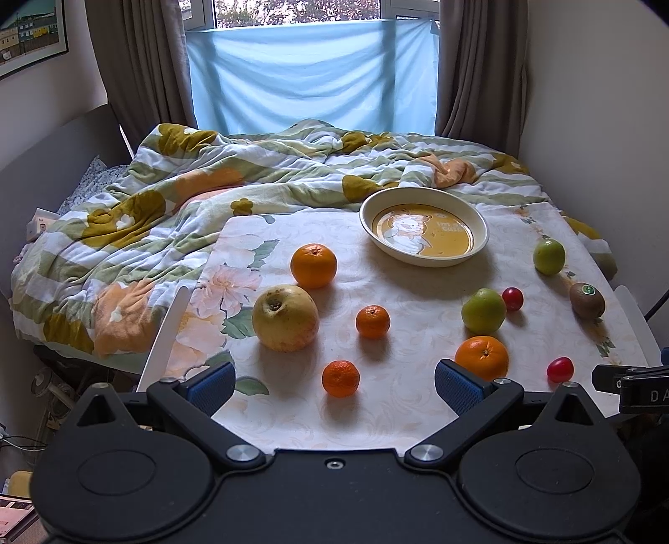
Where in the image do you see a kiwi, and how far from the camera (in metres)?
[586,300], 0.320 metres

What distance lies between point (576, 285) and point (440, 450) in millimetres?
430

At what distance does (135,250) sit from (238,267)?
22.76 inches

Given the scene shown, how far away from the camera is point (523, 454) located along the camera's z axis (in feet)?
0.176

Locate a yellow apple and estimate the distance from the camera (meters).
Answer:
(285,318), 0.298 meters

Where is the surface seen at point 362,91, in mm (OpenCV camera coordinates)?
(141, -1036, 1367)

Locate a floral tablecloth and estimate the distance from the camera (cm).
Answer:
(410, 410), 27.9 cm

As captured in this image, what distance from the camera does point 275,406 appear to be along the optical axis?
28.8cm

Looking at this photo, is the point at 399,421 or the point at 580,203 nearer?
the point at 399,421

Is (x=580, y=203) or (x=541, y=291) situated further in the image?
(x=580, y=203)

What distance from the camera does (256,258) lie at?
1.444 ft

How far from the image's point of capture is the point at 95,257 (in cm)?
71.6

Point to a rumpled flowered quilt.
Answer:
(167, 201)

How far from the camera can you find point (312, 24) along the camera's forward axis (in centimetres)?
110.1

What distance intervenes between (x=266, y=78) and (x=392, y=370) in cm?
159.6

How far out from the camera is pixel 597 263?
1.877ft

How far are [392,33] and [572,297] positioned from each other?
4.957 ft

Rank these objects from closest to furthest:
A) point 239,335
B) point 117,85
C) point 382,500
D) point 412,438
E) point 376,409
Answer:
point 382,500 → point 412,438 → point 376,409 → point 239,335 → point 117,85

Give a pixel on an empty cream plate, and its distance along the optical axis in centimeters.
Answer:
(423,226), 47.4 centimeters

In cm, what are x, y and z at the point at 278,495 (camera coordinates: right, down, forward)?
(-1.1, 3.8, 4.9)

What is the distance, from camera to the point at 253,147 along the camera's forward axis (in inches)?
37.78

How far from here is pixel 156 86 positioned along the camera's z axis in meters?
1.080
